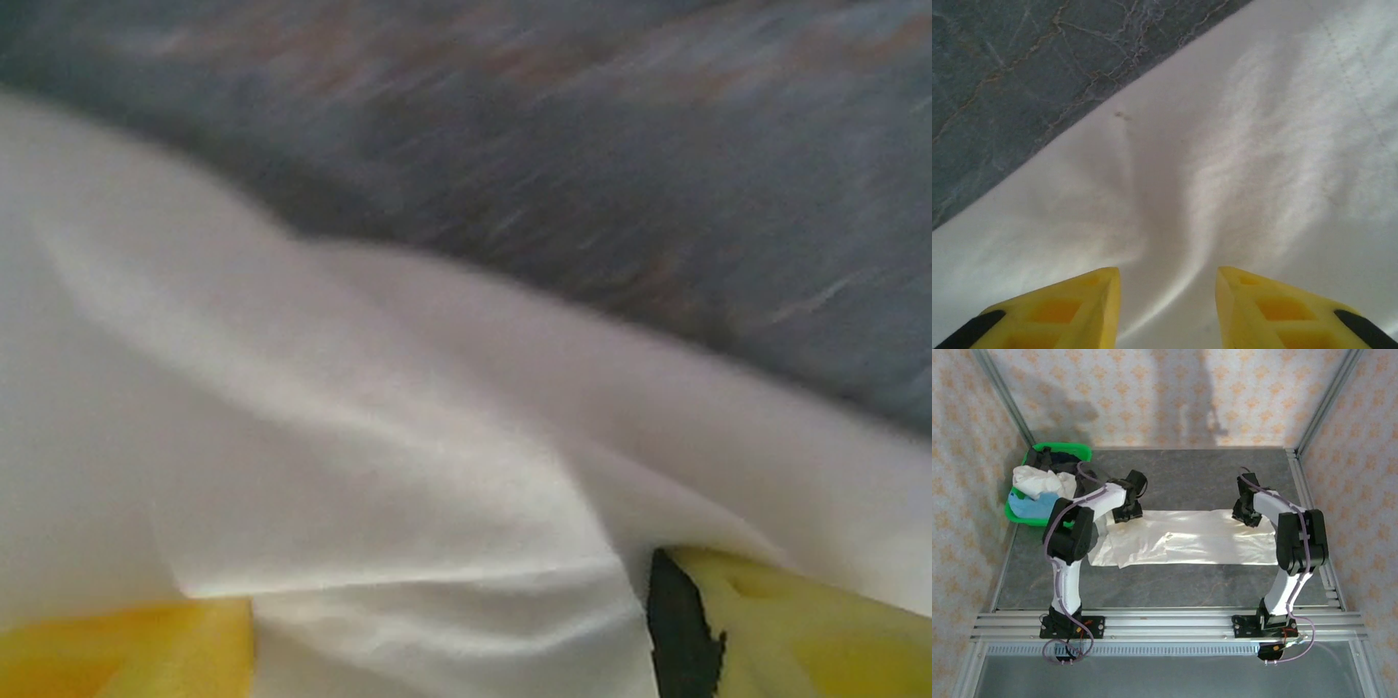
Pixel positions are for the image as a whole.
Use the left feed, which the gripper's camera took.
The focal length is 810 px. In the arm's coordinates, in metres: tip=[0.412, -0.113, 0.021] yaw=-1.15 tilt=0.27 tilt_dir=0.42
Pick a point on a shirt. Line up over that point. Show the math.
Shirt: pixel (307, 411)
Spot straight below the gripper: (450, 568)
Offset right in the image ≈ -0.016 m
Offset up in the image ≈ 0.020 m
Image right, in the arm's axes = (cos(yaw), sin(yaw)) = (cos(-1.15), sin(-1.15)) = (0.408, -0.913)
Image up, in the arm's axes = (-sin(yaw), cos(yaw)) = (0.913, 0.408)
Move = offset right * image right + offset up * image up = -0.016 * (0.408, -0.913) + 0.020 * (0.913, 0.408) = (0.012, 0.023) m
Goal = tip + move = (0.412, -0.113) + (0.012, 0.023) = (0.424, -0.090) m
Distance to move = sqrt(0.012^2 + 0.023^2) = 0.026 m
Lined up to begin with (within 0.02 m)? 0.026 >= 0.02, so no
